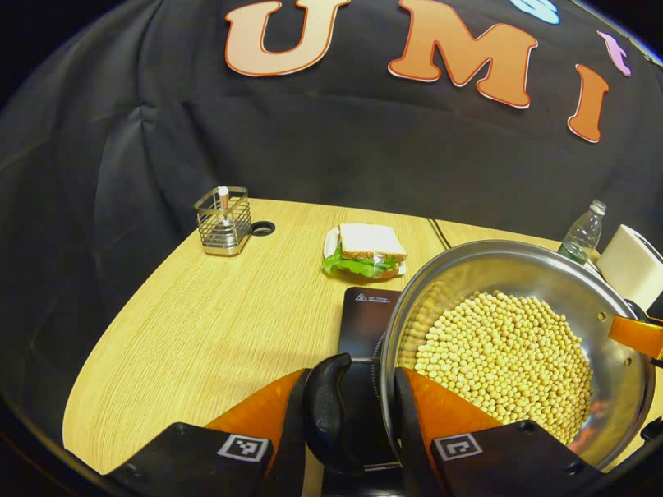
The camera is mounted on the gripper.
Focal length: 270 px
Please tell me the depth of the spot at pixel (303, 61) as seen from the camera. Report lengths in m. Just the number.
0.479

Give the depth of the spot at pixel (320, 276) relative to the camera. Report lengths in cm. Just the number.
42.8

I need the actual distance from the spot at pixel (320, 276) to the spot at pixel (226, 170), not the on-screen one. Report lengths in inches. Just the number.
20.0

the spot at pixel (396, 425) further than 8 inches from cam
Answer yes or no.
no

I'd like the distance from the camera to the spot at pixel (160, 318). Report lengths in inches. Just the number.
12.3

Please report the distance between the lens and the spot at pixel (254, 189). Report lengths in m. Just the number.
0.725

